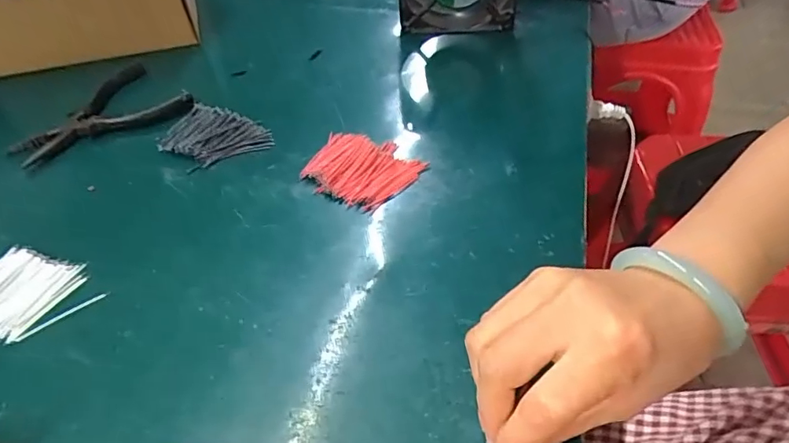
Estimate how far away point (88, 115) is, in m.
0.451
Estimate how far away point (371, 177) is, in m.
0.390
